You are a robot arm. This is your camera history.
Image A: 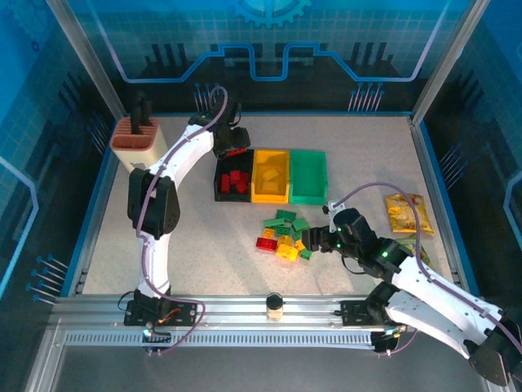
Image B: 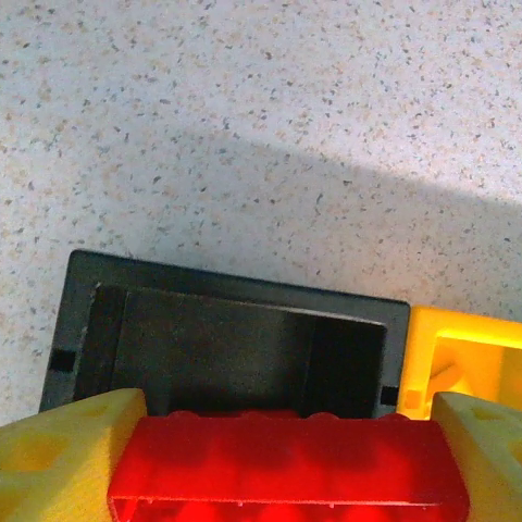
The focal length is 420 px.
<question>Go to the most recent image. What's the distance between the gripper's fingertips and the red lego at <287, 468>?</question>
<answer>0.6 in.</answer>
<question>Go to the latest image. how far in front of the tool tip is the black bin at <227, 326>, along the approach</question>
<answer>4.4 in.</answer>
